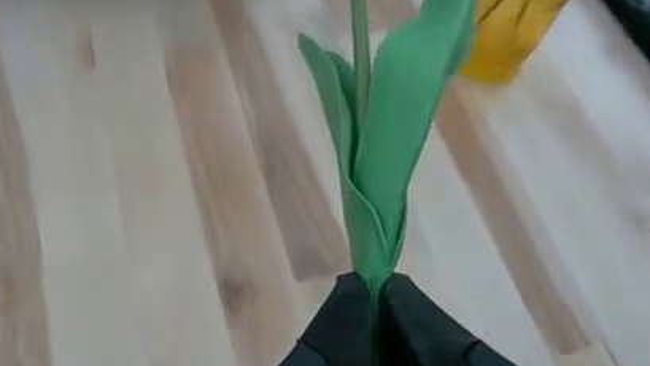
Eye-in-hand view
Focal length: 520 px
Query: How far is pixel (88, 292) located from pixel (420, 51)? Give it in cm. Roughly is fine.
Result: 23 cm
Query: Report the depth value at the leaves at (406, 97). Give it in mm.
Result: 118 mm
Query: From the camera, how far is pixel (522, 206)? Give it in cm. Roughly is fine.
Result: 35 cm
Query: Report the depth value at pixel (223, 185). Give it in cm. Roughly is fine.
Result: 32 cm
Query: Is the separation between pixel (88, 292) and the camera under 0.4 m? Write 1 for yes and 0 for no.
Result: 1
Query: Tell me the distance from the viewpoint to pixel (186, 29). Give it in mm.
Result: 385 mm
